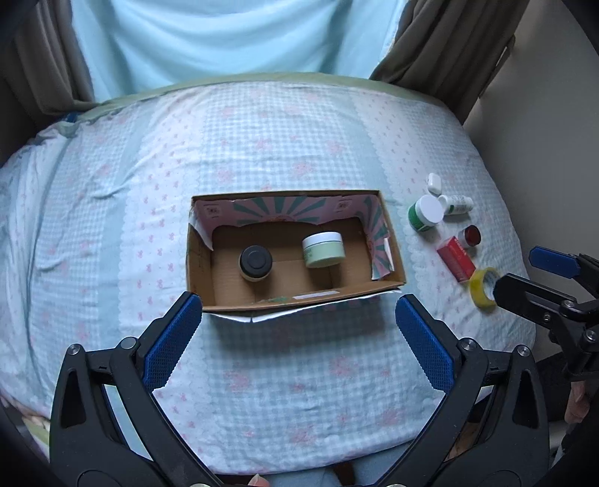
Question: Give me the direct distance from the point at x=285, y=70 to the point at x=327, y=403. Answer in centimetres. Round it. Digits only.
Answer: 111

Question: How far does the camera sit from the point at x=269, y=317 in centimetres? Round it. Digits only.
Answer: 28

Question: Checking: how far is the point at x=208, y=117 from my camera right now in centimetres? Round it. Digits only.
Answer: 52

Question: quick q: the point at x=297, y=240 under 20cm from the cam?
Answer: Nope

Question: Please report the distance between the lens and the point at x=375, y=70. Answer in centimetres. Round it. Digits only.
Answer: 73

